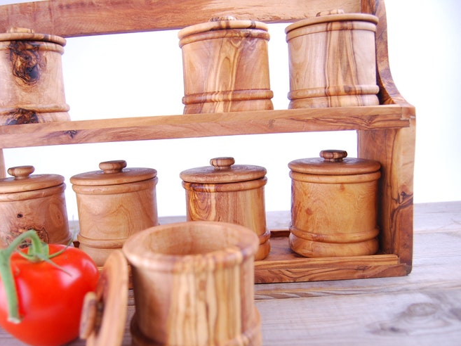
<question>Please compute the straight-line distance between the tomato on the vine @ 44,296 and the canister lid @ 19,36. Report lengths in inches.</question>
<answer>About 7.4 inches</answer>
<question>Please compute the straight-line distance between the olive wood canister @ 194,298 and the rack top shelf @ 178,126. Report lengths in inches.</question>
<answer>About 5.6 inches</answer>
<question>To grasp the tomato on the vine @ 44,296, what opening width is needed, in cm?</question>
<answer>About 6.5 centimetres</answer>
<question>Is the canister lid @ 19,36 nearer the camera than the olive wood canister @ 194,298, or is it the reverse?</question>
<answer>The olive wood canister</answer>
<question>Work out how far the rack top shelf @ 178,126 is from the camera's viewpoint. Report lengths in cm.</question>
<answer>About 45.4 centimetres</answer>
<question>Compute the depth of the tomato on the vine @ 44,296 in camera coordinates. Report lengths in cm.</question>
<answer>About 38.3 centimetres</answer>
